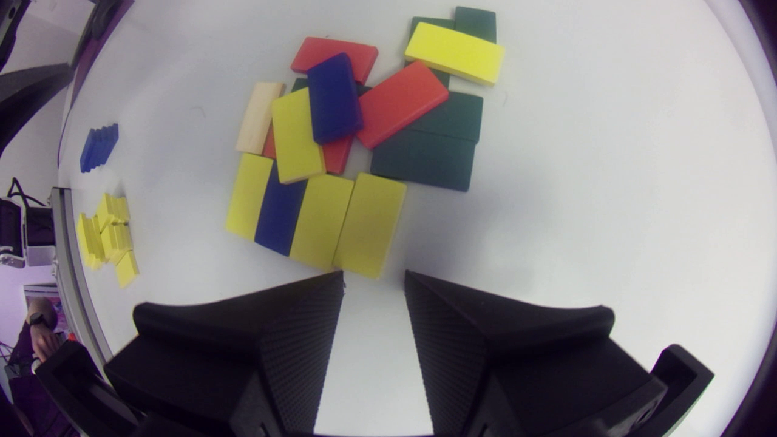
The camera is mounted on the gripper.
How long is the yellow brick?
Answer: 41 mm
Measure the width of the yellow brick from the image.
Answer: 22 mm
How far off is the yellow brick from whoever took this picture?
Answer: 115 mm
